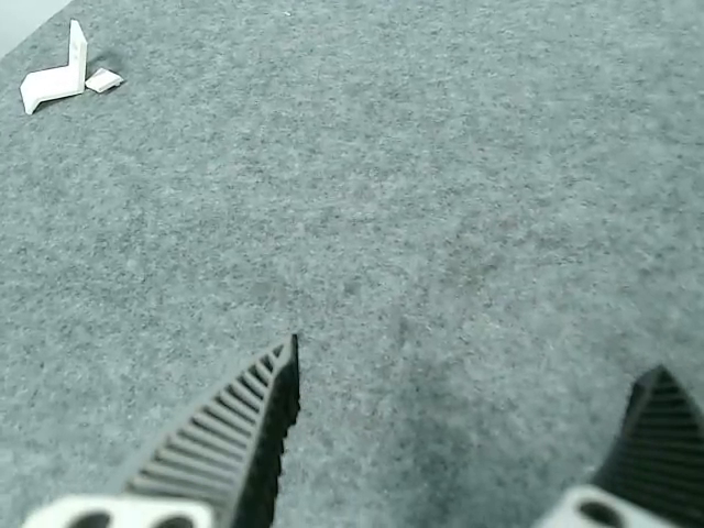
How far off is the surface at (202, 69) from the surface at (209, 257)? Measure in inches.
Approx. 6.1 inches

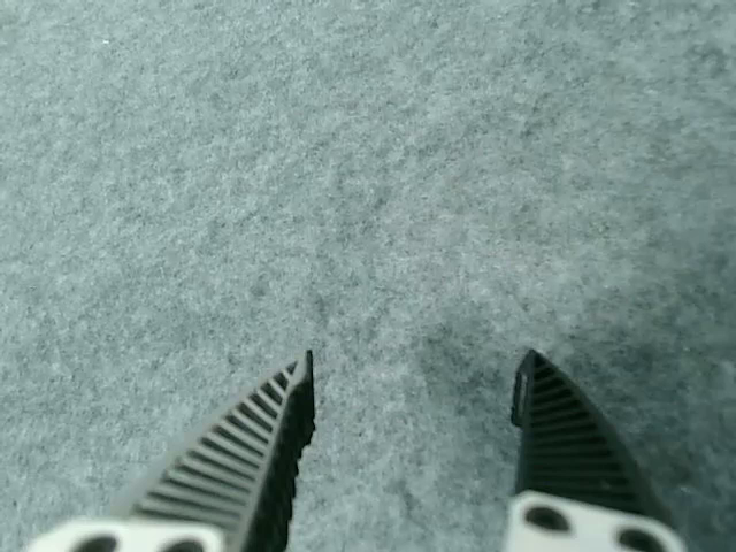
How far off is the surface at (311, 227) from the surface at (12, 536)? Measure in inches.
Approx. 6.9 inches

